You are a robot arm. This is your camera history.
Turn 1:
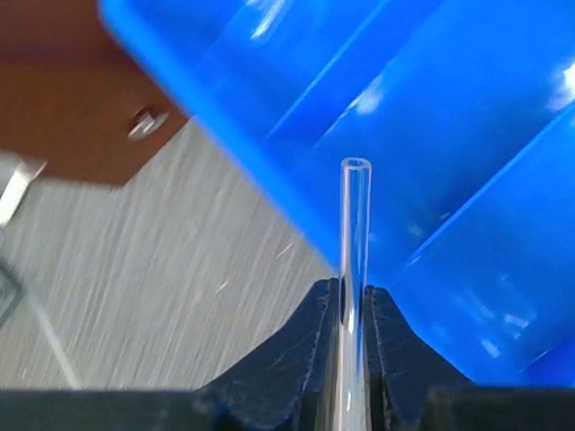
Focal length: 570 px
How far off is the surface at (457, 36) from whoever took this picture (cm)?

27.3 centimetres

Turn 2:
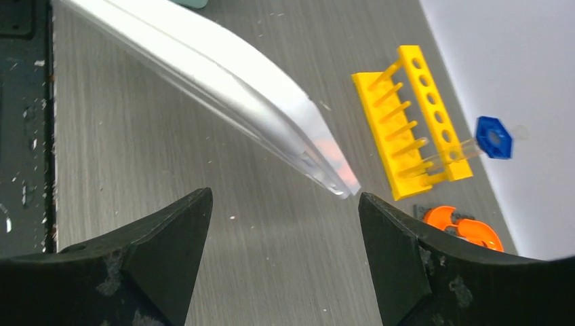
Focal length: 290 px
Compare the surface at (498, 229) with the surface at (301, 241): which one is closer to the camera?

The surface at (301, 241)

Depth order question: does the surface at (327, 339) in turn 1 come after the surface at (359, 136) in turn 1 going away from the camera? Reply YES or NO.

NO

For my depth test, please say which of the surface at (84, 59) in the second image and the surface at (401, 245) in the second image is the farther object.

The surface at (84, 59) in the second image

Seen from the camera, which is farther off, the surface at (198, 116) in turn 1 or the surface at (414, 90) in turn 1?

The surface at (414, 90) in turn 1

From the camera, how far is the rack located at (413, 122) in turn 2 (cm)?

43.9 centimetres

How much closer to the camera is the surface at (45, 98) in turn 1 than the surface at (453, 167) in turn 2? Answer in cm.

15.6 centimetres

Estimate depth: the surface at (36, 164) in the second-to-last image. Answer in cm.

30.1 centimetres

